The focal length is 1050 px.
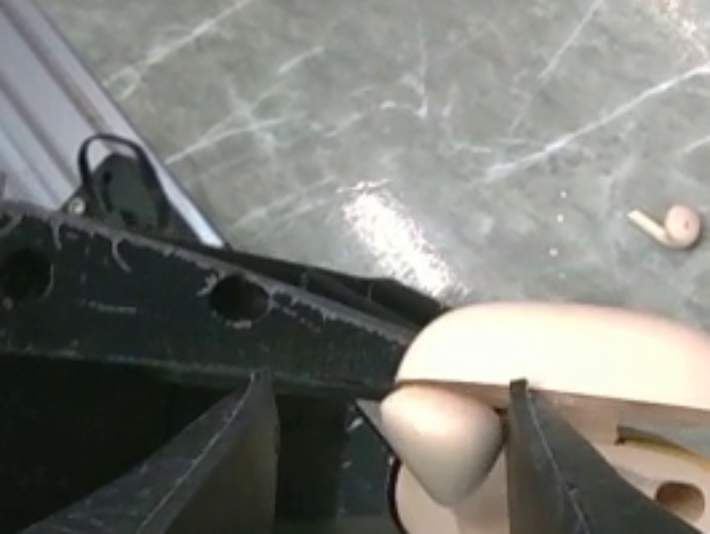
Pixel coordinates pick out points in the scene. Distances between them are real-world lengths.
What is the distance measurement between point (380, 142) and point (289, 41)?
0.07m

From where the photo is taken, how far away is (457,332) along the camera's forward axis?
0.488ft

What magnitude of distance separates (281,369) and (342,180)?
1.157 feet

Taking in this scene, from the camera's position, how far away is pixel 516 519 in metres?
0.13

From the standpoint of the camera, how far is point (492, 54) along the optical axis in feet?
1.60

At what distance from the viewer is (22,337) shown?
0.503 feet

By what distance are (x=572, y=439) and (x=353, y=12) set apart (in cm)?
42.8

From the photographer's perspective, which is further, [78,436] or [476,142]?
[476,142]

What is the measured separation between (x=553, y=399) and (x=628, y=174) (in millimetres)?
329

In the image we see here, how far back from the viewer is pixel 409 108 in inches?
19.84

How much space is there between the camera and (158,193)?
55.5 centimetres

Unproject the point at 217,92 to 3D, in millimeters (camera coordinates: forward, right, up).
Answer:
(552, -70, 91)

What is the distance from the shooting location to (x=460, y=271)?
48.6 cm

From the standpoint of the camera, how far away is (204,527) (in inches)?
4.15

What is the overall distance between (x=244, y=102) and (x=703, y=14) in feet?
0.76

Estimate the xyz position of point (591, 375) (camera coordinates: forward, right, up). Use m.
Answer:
(0.142, 0.033, -0.015)

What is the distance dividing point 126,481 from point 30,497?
6.7 cm

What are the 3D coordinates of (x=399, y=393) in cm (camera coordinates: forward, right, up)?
(15.1, 0.7, -1.8)

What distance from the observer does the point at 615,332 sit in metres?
0.14

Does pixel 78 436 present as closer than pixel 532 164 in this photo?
Yes
